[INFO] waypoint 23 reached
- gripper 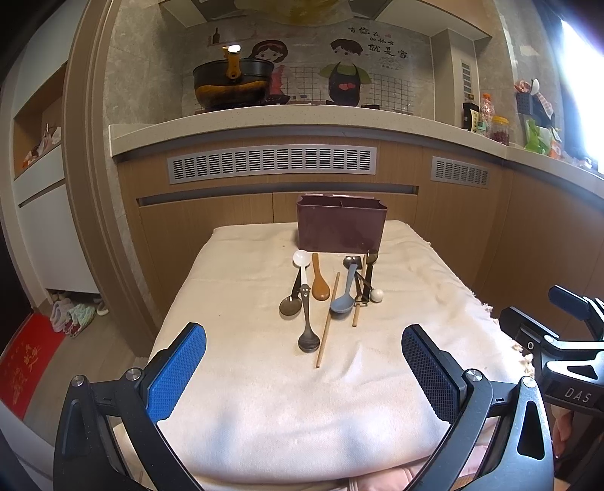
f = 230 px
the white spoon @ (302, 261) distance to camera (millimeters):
453
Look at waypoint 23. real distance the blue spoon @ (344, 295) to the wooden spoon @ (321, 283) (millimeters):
50
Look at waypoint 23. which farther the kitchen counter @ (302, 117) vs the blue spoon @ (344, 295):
kitchen counter
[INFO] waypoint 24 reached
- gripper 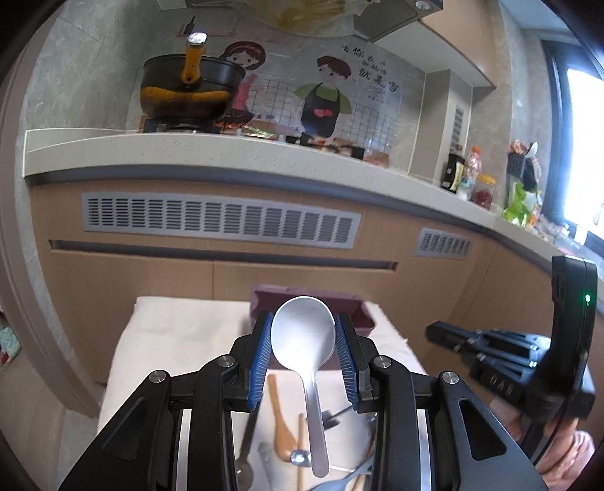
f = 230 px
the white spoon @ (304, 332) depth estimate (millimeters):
134
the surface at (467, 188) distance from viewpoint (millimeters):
797
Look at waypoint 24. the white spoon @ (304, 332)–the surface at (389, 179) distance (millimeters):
398
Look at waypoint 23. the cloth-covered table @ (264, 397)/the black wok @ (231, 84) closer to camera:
cloth-covered table
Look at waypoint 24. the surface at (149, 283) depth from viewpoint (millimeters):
408
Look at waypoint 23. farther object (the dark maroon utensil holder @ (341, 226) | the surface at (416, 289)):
dark maroon utensil holder @ (341, 226)
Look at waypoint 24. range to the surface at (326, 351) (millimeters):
130
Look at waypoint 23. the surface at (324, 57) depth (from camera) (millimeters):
843
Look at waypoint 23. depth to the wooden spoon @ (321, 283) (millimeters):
396
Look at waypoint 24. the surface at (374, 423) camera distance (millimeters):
266
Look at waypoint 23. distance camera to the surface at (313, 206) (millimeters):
448
